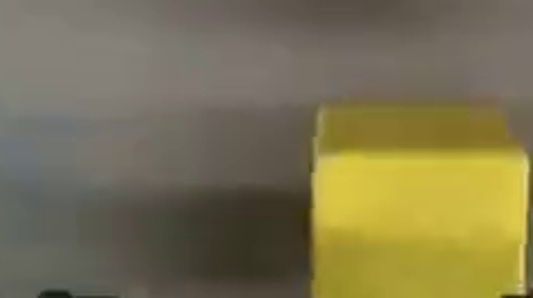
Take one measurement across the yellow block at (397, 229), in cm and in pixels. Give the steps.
True size ≈ 4.9 cm
Endpoints: (312, 229), (527, 229)
Size in pixels = 527 - 312 = 215 px
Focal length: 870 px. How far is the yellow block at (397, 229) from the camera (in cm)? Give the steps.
Depth = focal length · true size / size in pixels = 870 · 4.9 / 215 = 19.8 cm
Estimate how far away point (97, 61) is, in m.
0.240
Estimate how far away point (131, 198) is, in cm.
24.6
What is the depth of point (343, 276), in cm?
20.0
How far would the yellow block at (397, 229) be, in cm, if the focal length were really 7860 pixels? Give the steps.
Depth = focal length · true size / size in pixels = 7860 · 4.9 / 215 = 179.1 cm
